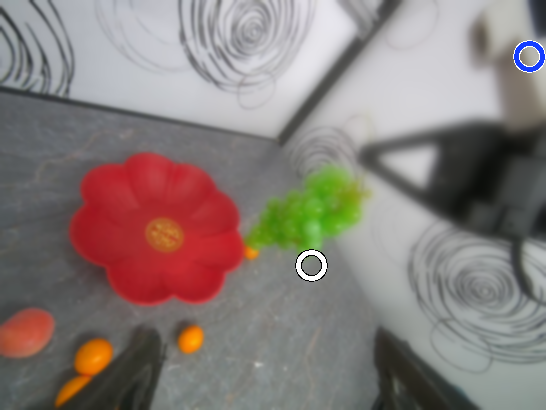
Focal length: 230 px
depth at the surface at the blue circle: 0.146 m.
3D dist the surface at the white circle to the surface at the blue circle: 0.496 m.
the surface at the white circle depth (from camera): 0.581 m.
